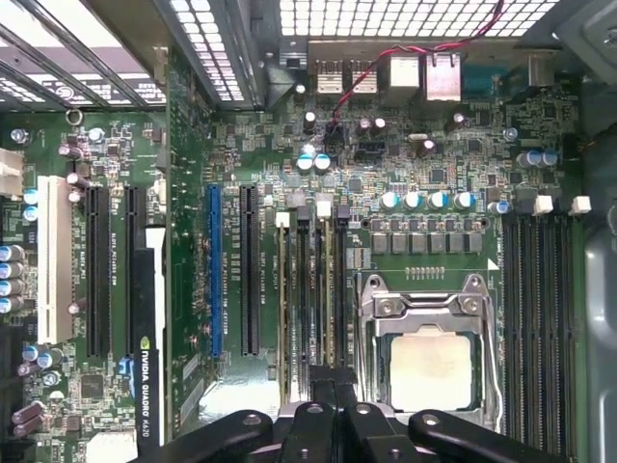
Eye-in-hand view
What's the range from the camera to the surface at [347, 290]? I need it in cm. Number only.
20.8
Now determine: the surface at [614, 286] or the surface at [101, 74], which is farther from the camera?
surface at [614, 286]
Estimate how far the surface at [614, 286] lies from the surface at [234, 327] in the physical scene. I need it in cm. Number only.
20.4
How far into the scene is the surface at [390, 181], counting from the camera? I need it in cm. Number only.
21.0
